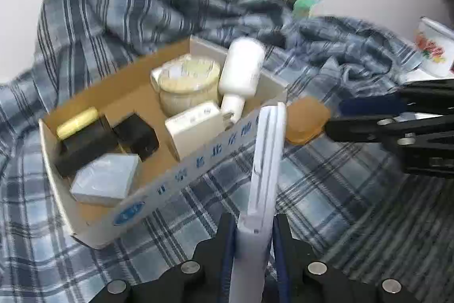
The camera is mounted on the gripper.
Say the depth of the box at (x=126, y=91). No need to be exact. Estimated at 29 cm.
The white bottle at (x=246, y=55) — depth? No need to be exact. Its depth is about 23 cm.
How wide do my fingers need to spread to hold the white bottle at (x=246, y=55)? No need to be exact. Around 4 cm across.
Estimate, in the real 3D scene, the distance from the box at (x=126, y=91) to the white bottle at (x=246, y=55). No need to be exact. ~17 cm
